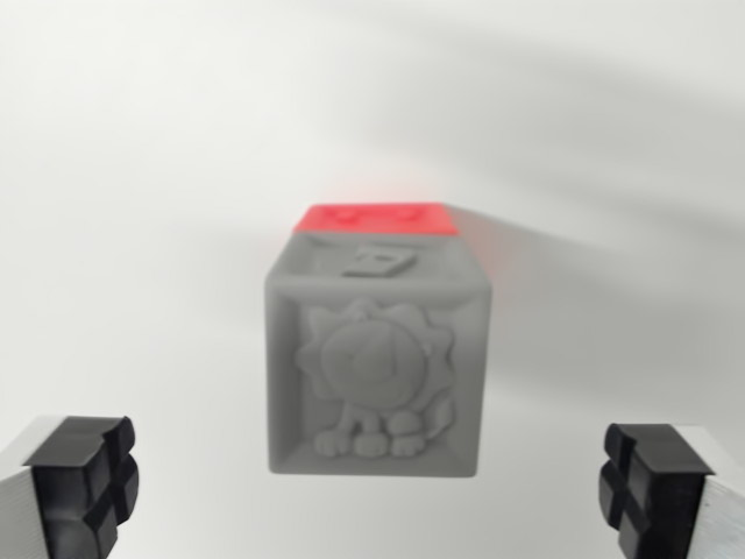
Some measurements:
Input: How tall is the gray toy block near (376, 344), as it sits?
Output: Approx. 108 millimetres.
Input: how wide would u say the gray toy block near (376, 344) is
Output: Approx. 54 millimetres.
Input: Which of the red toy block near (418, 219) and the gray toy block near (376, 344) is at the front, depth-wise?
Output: The gray toy block.
